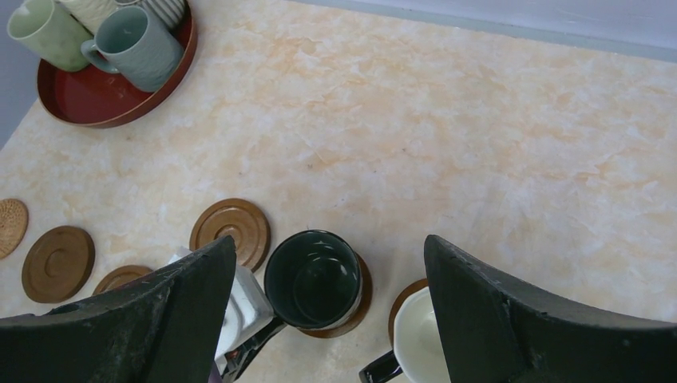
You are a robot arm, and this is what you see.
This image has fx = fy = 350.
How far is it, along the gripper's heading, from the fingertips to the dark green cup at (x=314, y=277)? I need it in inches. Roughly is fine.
4 inches
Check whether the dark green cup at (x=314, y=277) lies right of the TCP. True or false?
false
